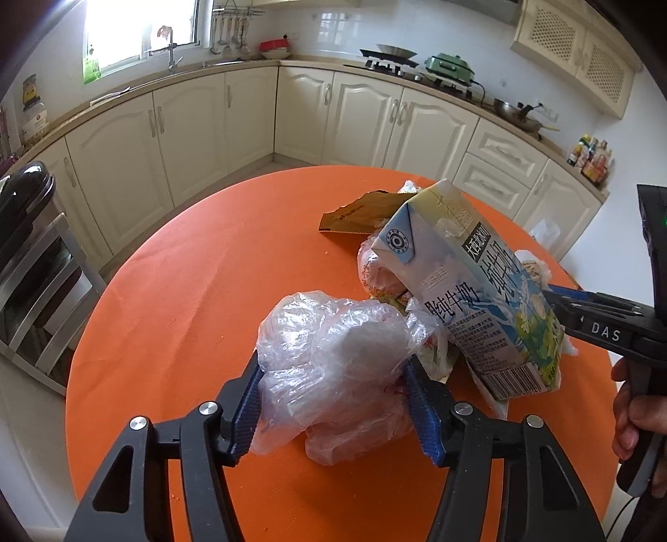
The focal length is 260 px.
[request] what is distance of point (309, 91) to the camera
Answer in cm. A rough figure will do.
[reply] 109
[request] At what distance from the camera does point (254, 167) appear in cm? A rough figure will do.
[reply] 144
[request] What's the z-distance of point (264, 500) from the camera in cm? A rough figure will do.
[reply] 11
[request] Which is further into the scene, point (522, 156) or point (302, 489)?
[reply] point (522, 156)
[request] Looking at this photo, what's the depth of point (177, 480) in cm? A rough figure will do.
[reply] 10
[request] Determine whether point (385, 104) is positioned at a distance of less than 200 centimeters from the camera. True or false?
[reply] true
